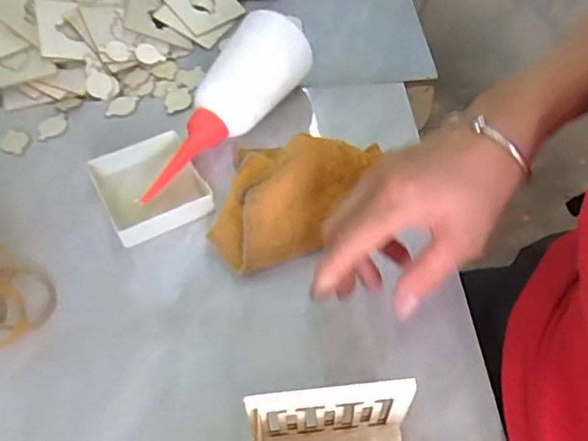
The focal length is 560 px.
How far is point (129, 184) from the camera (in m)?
0.406
